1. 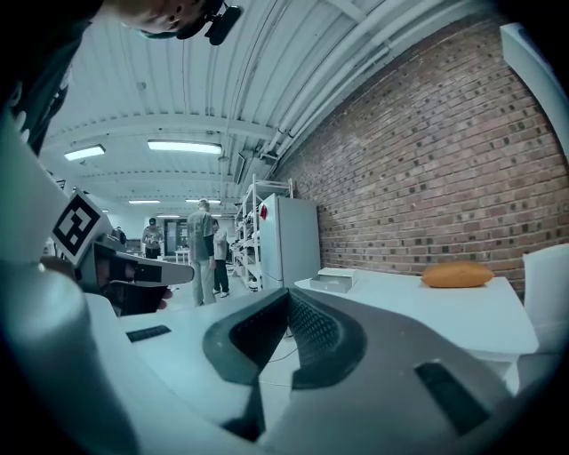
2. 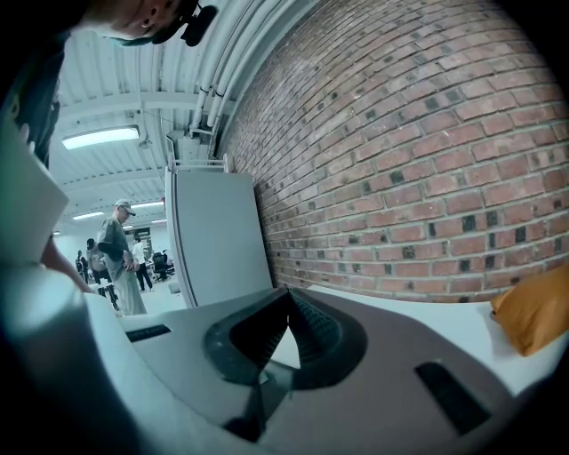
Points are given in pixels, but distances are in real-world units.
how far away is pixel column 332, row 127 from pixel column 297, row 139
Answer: 20 centimeters
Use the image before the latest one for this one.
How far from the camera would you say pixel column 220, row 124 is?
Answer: 159 centimeters
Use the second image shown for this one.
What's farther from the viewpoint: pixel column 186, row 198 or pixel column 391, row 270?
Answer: Pixel column 186, row 198
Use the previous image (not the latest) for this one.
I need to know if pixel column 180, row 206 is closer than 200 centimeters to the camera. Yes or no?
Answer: No
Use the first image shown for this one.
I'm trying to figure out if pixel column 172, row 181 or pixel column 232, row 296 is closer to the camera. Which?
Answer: Pixel column 232, row 296
